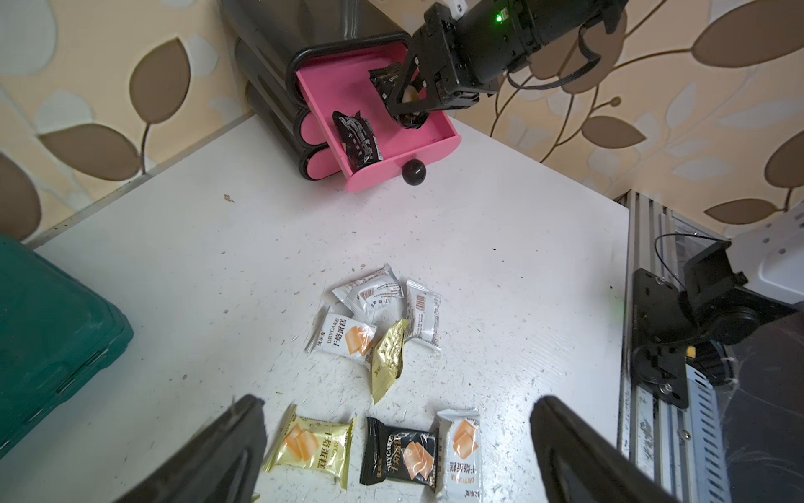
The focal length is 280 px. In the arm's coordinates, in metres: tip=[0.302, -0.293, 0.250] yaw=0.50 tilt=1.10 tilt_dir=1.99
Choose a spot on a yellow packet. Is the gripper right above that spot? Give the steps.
Yellow packet: pixel (311, 444)
Spot straight below the gripper: (365, 445)
Error right in the image ~ -0.052 m
Error up in the image ~ 0.000 m
Image right, in the arm's axes = (cos(yaw), sin(yaw)) = (cos(0.50), sin(0.50)) = (0.878, 0.479)
Image up, in the arm's axes = (-sin(yaw), cos(yaw)) = (-0.479, 0.878)
Move = error right * image right + error up * image up = -0.052 * (0.878, 0.479) + 0.000 * (-0.479, 0.878) = (-0.046, -0.025) m
New position = tip + move = (0.302, -0.293) + (-0.046, -0.025) = (0.256, -0.318) m
Length of the move = sqrt((-0.046)**2 + (-0.025)**2) = 0.052 m
Lined up (within 0.02 m)? 0.052 >= 0.02, so no
